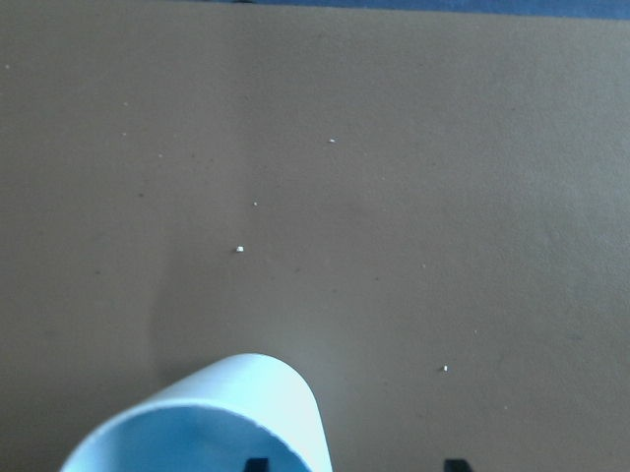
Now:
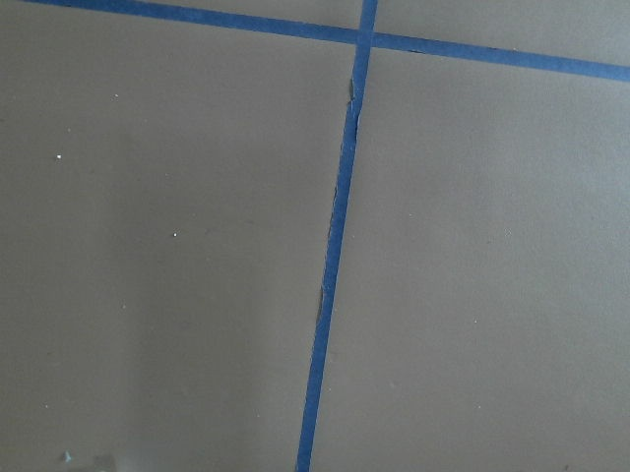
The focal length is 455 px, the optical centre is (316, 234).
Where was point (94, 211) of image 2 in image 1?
[303, 336]
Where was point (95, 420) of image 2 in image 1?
out of view
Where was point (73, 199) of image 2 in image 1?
[267, 317]
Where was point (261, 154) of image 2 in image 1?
[586, 220]
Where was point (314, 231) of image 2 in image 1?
out of view
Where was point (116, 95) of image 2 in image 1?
[332, 141]
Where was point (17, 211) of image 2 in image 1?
[172, 345]
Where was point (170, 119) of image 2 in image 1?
[426, 172]
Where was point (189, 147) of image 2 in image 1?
[460, 216]
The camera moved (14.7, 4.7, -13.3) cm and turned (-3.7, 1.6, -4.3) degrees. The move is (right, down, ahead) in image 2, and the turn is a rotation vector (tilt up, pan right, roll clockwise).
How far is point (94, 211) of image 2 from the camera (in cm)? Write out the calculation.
In image 1: (303, 336)
Lens distortion: small
Without the rotation = (303, 336) rotated by (3.7, -1.6, 4.3) degrees = (284, 304)
Parallax in x = 284 − 94 = 190 px
Pixels from centre = 284 − 316 = -32 px
Depth = (focal length × move right − pixels from centre × move ahead) / parallax = (455 × 14.7 − (-32) × (-13.3)) / 190 = (6688.5 − 425.6) / 190 = 6262.9 / 190 = 33.0 cm
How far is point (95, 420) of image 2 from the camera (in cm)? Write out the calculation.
In image 1: out of view, so can't triangulate
Depth ≈ 34.1 cm
